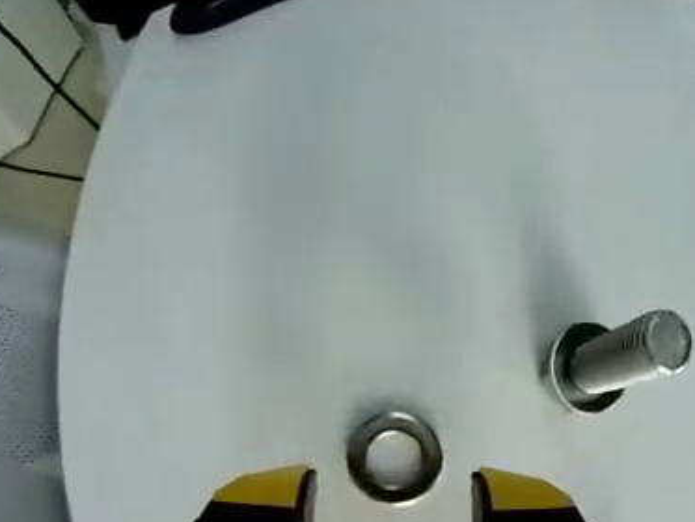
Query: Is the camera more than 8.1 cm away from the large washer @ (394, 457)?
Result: Yes.
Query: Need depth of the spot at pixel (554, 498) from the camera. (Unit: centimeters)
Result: 7.2 cm.
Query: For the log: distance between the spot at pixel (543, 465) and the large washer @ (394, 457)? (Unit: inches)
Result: 2.3 in.
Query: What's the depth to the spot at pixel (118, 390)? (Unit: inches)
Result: 6.2 in.
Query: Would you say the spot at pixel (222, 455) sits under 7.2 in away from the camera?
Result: Yes.
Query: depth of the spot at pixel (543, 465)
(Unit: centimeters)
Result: 12.3 cm.
